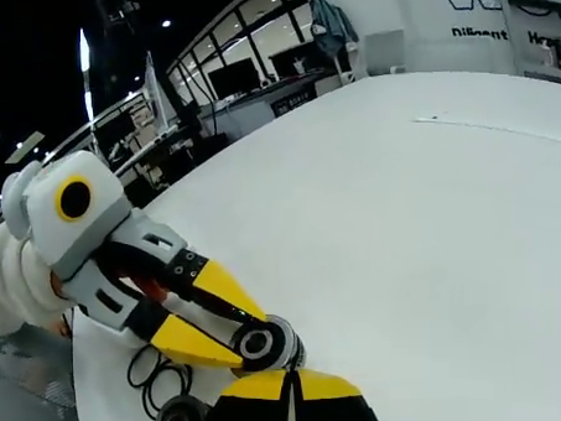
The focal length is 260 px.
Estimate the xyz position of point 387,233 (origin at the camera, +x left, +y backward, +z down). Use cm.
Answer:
(-7.9, -18.4, 1.5)

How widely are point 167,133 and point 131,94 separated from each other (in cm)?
545.8

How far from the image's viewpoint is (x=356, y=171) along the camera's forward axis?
284 mm

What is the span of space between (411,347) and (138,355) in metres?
0.208

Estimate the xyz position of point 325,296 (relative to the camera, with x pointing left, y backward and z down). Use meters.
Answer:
(-0.029, -0.159, 0.054)

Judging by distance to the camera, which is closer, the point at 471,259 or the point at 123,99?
the point at 471,259

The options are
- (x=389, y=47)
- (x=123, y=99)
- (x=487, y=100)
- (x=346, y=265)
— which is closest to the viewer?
(x=346, y=265)

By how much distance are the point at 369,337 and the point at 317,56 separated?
8.907ft

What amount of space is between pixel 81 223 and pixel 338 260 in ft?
0.583

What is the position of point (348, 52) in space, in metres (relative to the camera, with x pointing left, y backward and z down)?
(-0.618, -2.091, -1.511)

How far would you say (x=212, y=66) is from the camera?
468.9cm

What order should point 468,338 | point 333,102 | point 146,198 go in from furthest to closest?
point 146,198 → point 333,102 → point 468,338

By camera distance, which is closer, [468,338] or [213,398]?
[468,338]

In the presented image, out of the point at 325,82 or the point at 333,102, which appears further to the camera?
the point at 325,82

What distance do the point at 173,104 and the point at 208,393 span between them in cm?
82.4

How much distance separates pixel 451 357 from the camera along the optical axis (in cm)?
9.1

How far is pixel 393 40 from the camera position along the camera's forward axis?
5.665 feet

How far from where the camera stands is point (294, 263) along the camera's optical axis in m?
0.198

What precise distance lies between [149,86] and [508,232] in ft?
3.246

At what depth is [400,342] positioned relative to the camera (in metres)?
0.111

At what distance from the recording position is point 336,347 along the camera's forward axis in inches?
4.91

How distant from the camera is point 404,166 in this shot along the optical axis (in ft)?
0.836

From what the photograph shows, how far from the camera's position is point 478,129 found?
27.0 centimetres
